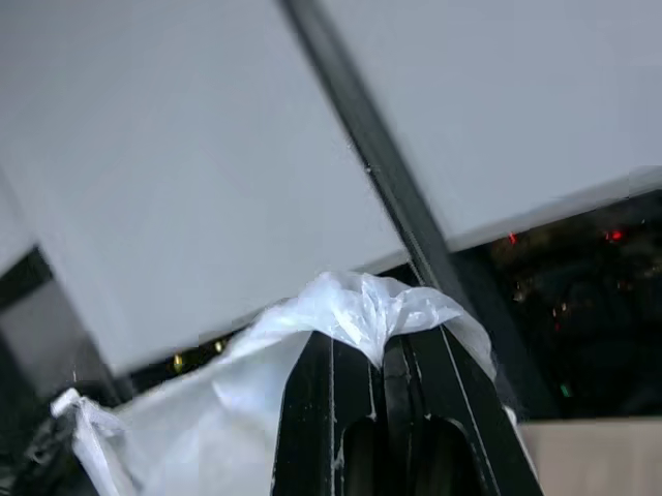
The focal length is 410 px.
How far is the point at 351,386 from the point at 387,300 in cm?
2.2

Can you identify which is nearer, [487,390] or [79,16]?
[487,390]

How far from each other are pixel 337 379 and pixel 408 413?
0.50 inches

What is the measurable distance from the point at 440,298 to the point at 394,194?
0.577 metres

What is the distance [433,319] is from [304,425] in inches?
1.33

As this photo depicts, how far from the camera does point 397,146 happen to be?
0.636 metres

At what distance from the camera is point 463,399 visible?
65mm

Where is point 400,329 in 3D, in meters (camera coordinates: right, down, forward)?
(0.014, 0.016, 0.078)

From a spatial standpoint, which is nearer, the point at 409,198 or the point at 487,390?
the point at 487,390

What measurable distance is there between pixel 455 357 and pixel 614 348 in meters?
1.023

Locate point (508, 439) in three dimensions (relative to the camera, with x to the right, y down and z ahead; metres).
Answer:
(0.027, 0.029, 0.061)

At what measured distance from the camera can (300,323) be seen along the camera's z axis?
94 mm

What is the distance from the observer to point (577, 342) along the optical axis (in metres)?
0.897

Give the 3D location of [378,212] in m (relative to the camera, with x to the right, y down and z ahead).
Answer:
(0.084, -0.058, 0.670)

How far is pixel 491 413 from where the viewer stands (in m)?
0.064

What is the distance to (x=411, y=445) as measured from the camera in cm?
6.5

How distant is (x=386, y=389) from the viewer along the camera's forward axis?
6.9 centimetres

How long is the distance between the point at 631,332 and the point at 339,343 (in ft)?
3.376

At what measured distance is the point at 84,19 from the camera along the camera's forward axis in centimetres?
81.4

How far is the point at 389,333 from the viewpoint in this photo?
7.7cm

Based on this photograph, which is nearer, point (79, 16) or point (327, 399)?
point (327, 399)
